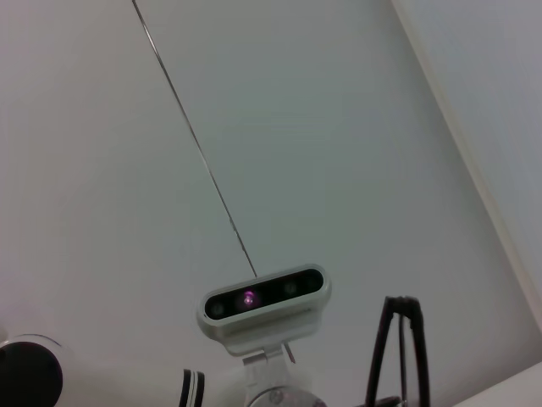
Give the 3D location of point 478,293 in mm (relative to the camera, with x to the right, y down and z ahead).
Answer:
(286, 126, 731)

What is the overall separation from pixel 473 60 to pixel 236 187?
337 mm

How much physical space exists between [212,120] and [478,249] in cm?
41.3

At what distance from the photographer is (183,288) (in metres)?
0.667

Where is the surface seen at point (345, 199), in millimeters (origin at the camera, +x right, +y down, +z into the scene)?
(95, -7, 701)

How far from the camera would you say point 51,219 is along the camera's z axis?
2.115 ft

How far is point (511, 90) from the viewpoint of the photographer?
1.980 ft

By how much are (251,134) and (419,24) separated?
0.895 feet

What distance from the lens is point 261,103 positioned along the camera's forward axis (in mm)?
684

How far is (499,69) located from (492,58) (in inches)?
0.61

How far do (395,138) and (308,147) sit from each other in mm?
125

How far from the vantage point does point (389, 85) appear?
2.335ft

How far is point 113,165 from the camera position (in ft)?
2.151

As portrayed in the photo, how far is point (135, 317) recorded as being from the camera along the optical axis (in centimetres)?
65.9

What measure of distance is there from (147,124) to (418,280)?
0.422 meters

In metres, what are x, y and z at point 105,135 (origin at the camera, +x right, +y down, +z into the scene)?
(-0.217, -0.088, 0.654)

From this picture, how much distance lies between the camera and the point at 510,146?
65.1 centimetres

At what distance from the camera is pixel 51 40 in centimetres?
64.4
